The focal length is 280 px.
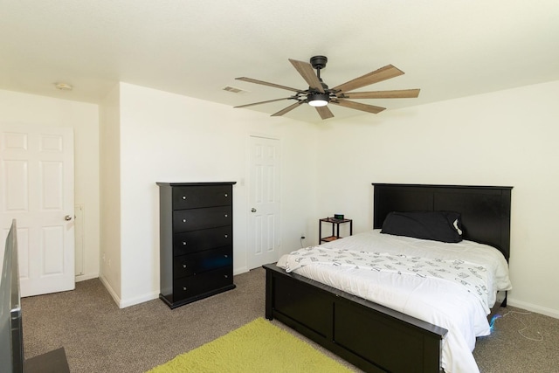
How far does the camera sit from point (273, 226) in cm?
468

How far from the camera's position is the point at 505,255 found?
318cm

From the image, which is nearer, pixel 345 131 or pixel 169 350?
pixel 169 350

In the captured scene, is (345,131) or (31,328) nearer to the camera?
(31,328)

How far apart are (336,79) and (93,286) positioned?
12.8ft

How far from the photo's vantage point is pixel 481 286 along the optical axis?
6.98 ft

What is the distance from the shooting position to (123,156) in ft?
10.2

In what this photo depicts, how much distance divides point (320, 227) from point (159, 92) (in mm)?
3080

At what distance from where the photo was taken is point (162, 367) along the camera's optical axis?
2.14 m

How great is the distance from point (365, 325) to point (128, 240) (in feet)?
8.49

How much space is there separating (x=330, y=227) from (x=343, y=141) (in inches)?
58.5

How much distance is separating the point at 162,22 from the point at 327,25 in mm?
1091

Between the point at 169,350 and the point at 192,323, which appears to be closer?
the point at 169,350

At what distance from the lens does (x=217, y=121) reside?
3875mm

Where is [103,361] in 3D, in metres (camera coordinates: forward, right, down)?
(2.22, -1.37, 1.36)

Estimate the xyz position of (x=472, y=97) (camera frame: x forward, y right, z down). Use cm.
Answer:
(346, 234, -108)

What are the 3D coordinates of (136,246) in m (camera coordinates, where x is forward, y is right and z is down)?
(3.23, -1.62, 0.68)

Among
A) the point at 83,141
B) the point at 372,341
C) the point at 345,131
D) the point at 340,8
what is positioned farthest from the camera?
the point at 345,131

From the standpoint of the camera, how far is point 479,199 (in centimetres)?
336

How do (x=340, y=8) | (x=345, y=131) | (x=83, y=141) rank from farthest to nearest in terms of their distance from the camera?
(x=345, y=131)
(x=83, y=141)
(x=340, y=8)

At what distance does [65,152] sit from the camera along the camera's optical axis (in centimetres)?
358

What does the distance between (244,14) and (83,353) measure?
2.84m

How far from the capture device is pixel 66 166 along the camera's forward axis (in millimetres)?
3592
